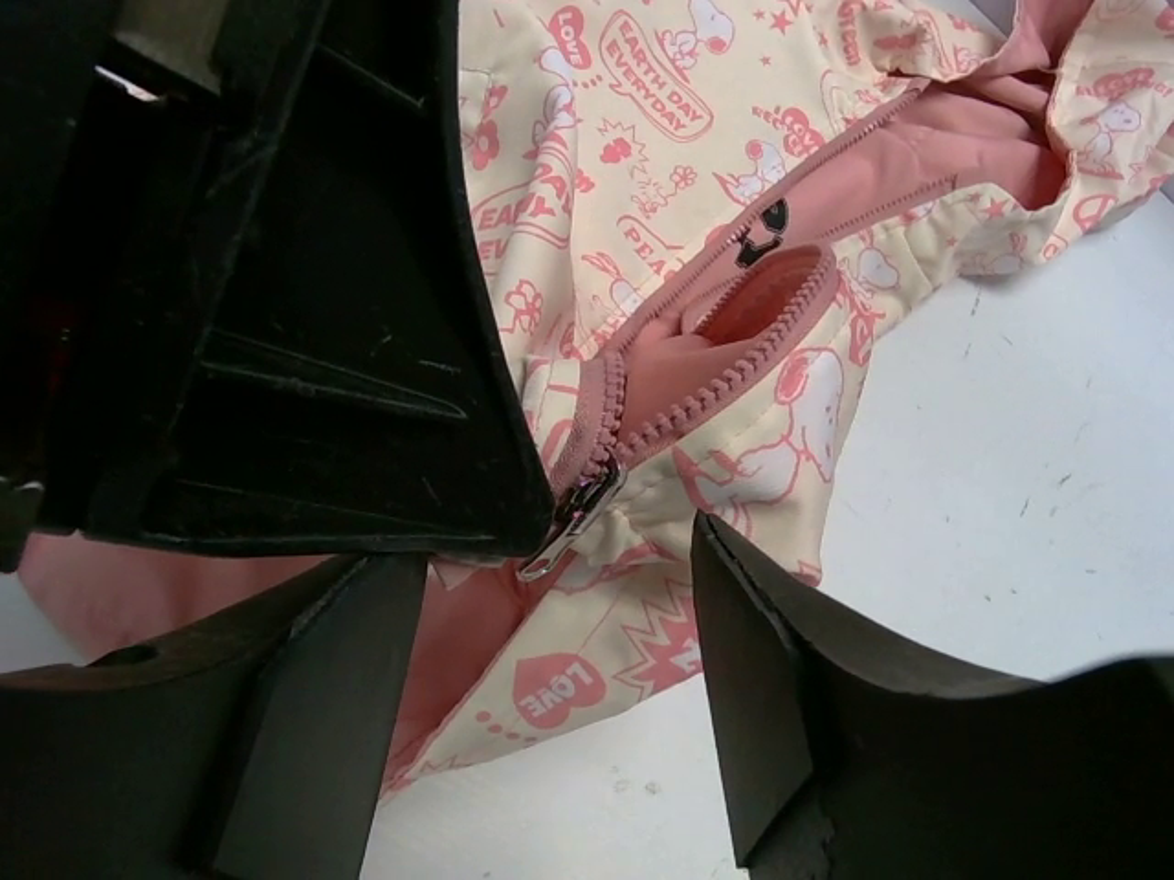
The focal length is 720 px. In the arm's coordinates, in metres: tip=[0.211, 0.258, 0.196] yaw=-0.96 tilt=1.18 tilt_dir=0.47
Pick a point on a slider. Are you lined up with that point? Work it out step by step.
Slider: pixel (565, 521)
Where the gripper would land, going straight down: (557, 530)
Offset right in the image ≈ 0.001 m
Offset up in the image ≈ 0.002 m
Image right, in the arm's axes = (cos(yaw), sin(yaw)) = (cos(-0.96), sin(-0.96)) = (0.574, -0.819)
Image up, in the arm's axes = (-sin(yaw), cos(yaw)) = (0.819, 0.574)
Move = offset right × image right + offset up × image up = 0.001 × (0.574, -0.819) + 0.002 × (0.819, 0.574) = (0.002, 0.000) m
Goal = tip + move = (0.211, 0.258) + (0.002, 0.000) = (0.213, 0.258) m
Length of the move = √(0.002² + 0.000²) = 0.002 m
Lined up (within 0.02 m)? 0.002 < 0.02, so yes
